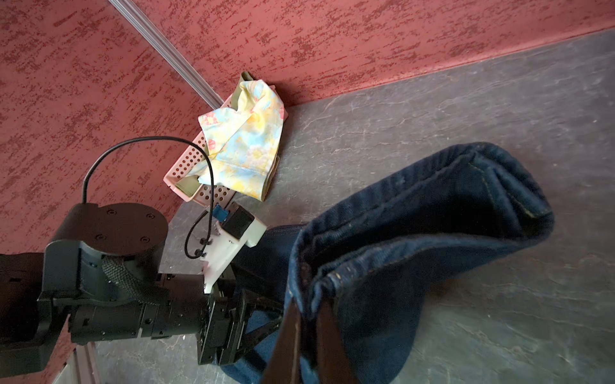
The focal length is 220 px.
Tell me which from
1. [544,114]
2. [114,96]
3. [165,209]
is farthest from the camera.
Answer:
[165,209]

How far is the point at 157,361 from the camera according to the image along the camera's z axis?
38.4 centimetres

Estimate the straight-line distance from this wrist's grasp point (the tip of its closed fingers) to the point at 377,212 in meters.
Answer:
0.07

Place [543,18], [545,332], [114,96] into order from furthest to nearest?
[114,96] > [543,18] > [545,332]

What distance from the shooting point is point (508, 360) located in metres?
0.18

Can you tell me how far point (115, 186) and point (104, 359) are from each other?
389mm

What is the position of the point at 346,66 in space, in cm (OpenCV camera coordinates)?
(9.6, -25.5, 48.9)

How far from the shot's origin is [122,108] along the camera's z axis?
60.8 cm

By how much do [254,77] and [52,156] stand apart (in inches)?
20.67

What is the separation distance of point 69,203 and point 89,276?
563 mm

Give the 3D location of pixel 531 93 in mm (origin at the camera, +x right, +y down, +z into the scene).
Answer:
(297, -113, 281)

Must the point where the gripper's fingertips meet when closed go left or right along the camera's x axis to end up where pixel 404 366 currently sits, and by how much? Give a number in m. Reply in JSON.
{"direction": "right", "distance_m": 0.098}

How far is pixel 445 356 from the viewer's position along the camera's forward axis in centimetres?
19.7

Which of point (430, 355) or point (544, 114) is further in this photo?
point (544, 114)

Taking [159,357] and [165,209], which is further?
[165,209]

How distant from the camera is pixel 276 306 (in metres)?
0.26

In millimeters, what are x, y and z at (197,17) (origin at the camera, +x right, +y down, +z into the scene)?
(-269, -399, 543)

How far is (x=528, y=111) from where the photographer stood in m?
0.27

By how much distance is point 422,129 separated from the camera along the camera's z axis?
0.34 m

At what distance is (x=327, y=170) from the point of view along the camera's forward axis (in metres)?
0.41

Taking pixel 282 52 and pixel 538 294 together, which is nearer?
pixel 538 294

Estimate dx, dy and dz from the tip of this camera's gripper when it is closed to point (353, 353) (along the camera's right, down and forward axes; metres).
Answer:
(0.038, 0.065, 0.064)

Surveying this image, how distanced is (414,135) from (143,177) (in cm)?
72.9

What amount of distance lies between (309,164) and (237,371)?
329 millimetres

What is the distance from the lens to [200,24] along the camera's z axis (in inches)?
21.85

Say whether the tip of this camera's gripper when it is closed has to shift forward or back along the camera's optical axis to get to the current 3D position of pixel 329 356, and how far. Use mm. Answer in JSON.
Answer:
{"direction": "back", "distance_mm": 32}

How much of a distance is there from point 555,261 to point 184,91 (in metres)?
0.90
